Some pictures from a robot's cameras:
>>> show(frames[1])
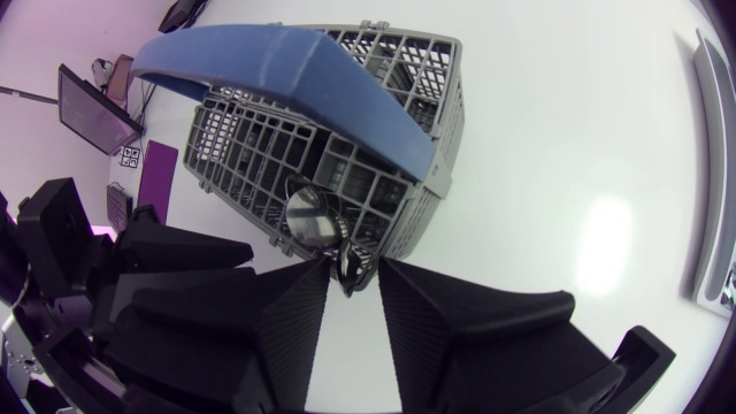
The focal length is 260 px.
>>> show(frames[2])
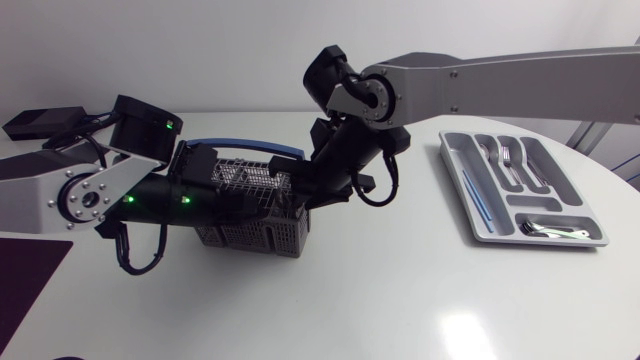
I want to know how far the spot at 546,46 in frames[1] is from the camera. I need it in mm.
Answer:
~190 millimeters
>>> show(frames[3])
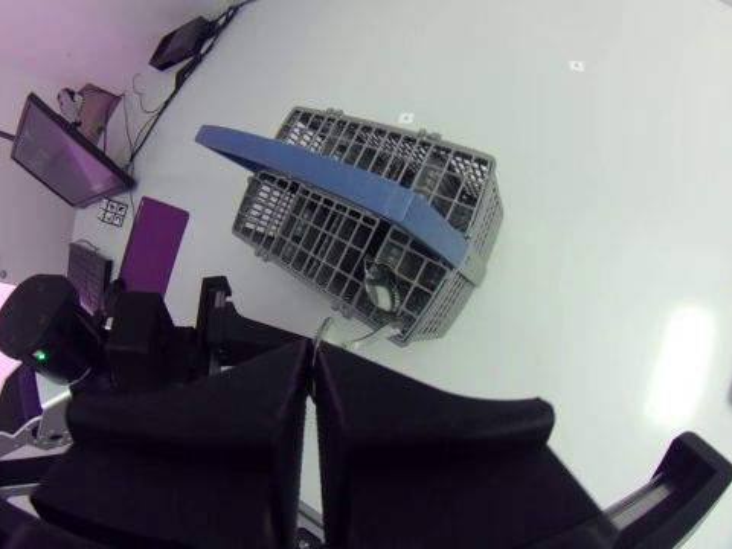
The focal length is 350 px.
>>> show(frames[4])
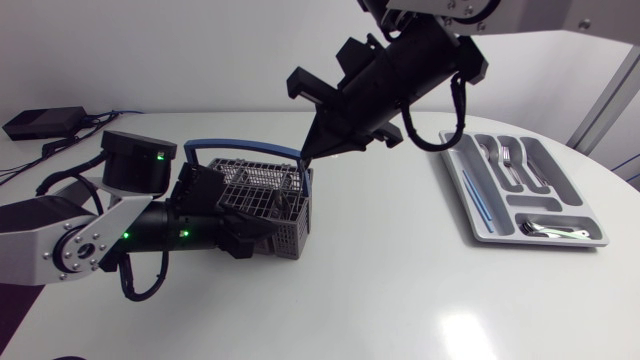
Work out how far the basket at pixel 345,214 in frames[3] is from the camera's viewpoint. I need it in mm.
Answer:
~270 millimeters
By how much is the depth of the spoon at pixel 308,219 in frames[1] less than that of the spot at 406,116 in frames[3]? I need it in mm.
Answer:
281 millimeters
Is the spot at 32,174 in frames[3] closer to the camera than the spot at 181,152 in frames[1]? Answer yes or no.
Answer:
no
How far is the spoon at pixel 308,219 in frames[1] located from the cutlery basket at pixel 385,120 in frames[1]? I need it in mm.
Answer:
~61 millimeters
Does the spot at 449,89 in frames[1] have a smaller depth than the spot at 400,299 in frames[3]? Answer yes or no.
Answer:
yes
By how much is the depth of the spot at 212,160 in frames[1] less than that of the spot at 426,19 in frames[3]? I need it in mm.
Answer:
208 millimeters
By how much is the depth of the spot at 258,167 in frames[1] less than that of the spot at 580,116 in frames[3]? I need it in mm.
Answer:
123 millimeters
